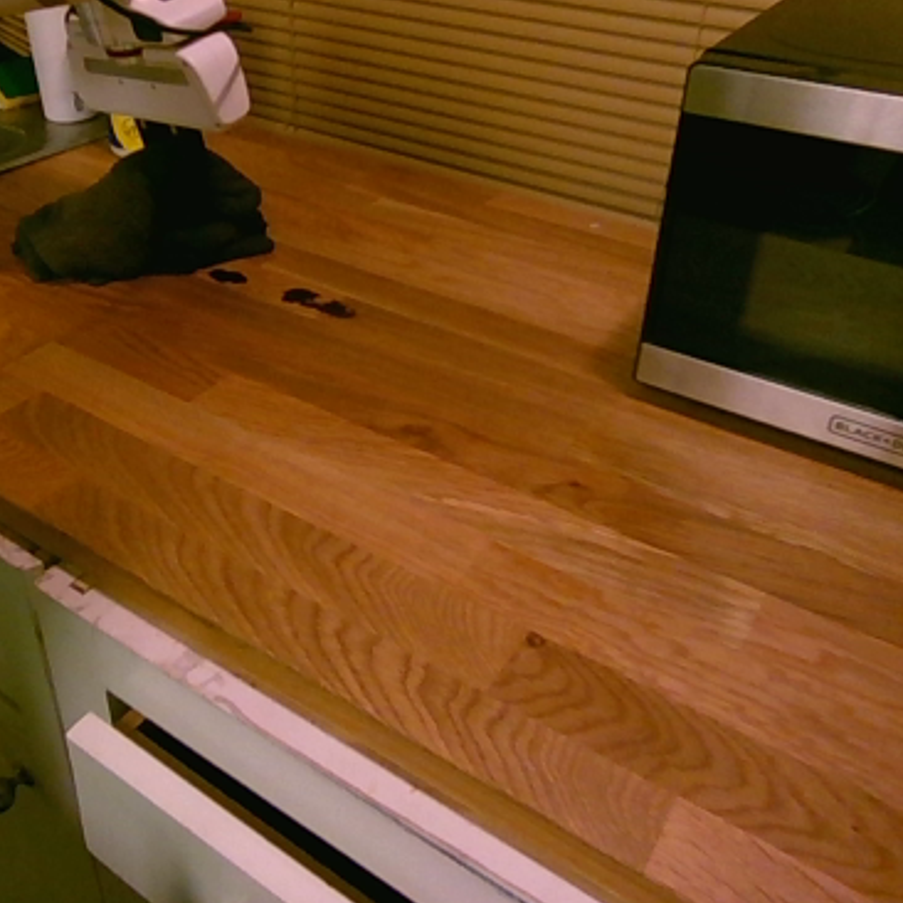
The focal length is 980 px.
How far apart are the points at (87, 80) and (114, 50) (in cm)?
8.0
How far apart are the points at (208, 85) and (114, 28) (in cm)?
8.8
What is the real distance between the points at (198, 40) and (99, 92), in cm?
15.6
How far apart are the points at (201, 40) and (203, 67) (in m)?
0.023
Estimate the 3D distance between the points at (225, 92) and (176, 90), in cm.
5.0
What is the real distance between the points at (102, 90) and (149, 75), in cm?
7.6
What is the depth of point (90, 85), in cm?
88.3
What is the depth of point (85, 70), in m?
0.875
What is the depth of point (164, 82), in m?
0.807
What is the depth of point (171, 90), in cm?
80.5
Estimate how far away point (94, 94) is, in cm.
88.6
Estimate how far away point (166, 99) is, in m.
0.818
